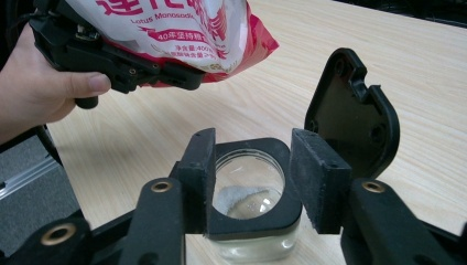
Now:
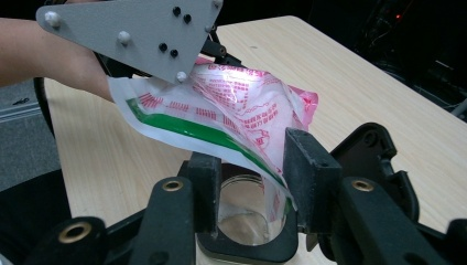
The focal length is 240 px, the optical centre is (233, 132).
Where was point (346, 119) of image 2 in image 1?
hidden
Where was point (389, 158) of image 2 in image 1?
[362, 79]
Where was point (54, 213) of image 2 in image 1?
hidden
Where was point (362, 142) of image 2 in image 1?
[336, 75]
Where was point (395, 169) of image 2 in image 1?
[411, 104]
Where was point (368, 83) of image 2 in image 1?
[361, 26]
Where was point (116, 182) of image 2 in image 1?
[127, 196]
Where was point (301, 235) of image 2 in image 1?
hidden
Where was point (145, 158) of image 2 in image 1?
[150, 166]
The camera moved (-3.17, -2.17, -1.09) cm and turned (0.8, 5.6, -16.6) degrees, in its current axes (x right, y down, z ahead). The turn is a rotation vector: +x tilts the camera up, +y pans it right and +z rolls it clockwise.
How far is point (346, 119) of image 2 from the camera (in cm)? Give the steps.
Match in image 1: hidden, so can't triangulate
Depth ≈ 39.0 cm
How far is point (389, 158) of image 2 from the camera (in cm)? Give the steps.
Match in image 1: (362, 79)
Lens distortion: small
With the camera's turn undone = (362, 79) rotated by (-0.8, -5.6, 16.6) degrees = (342, 119)
Parallax in x = 342 − 389 = -47 px
Pixels from centre = 342 − 233 = 109 px
Depth = (focal length × move right − pixels from centre × move ahead) / parallax = (240 × (-3.17) − 109 × (-1.09)) / (-47) = (-760.8 − (-118.81)) / (-47) = -641.99 / (-47) = 13.7 cm
